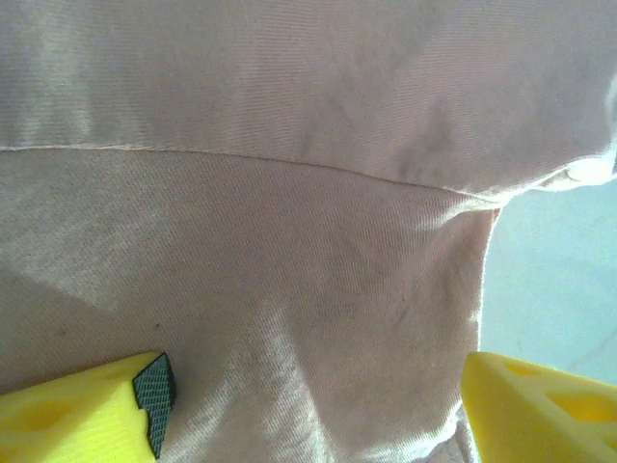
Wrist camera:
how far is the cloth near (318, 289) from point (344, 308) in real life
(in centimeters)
Best guess: 1.1 cm.
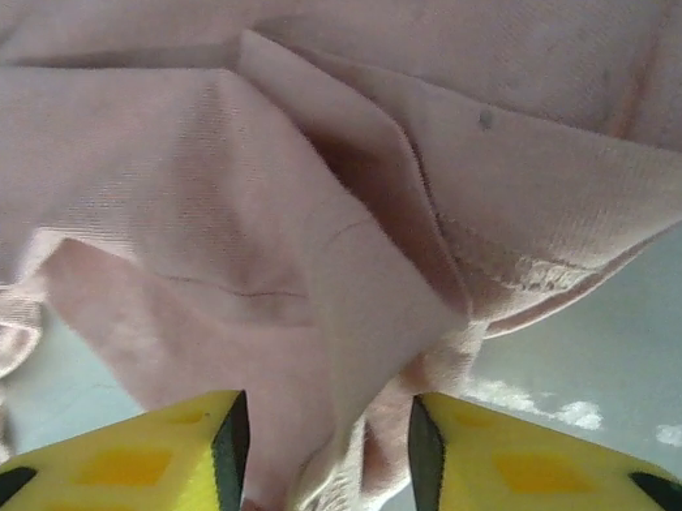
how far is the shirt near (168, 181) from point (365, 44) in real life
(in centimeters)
Best guess: 5.2 cm.
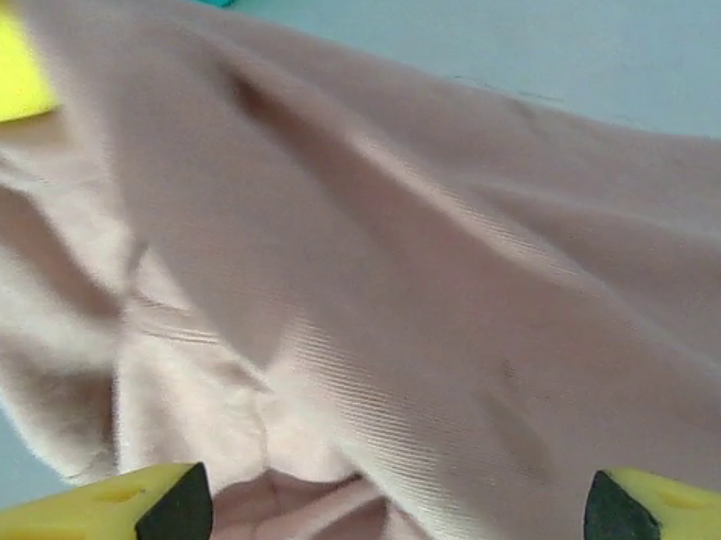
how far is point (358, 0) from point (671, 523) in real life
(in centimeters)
Best guess: 44.7 cm.
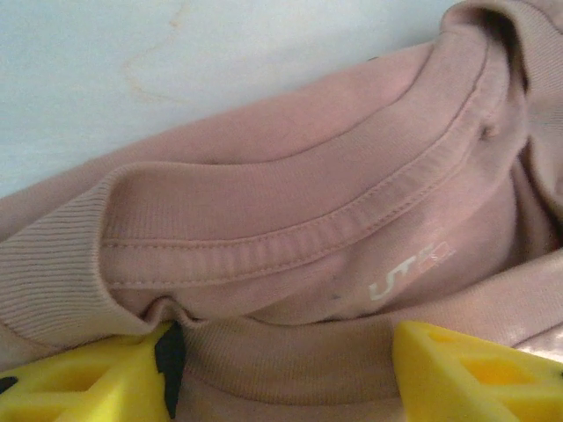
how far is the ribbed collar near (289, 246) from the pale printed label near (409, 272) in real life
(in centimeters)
Best guess: 3.9 cm.
